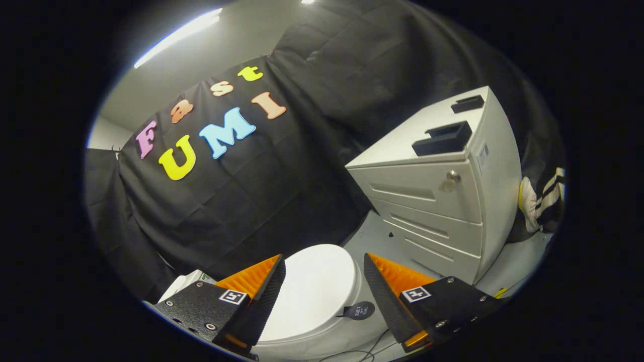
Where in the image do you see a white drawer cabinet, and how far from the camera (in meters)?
(443, 201), 0.216 meters

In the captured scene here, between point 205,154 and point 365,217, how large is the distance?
4.213 feet

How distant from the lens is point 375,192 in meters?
0.442

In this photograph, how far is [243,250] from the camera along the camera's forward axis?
871 mm

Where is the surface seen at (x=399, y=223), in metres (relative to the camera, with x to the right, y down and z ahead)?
(0.211, 0.119, 0.436)

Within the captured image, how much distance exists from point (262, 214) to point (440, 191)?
0.948 metres

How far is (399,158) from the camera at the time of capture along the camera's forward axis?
0.255m

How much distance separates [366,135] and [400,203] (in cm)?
79.3

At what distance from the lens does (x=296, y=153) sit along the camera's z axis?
1.066m

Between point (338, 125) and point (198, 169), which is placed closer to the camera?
point (198, 169)

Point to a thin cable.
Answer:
(352,354)

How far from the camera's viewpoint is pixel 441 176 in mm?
189

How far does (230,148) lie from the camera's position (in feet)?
2.987

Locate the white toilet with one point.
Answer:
(312, 296)

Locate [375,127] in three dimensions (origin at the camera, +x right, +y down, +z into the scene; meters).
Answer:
(0.302, -0.428, 0.930)

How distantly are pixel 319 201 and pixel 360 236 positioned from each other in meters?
0.416

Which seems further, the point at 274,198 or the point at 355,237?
the point at 355,237

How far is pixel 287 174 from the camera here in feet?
3.369

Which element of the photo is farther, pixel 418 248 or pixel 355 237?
pixel 355 237

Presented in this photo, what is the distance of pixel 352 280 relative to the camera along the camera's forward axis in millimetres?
243
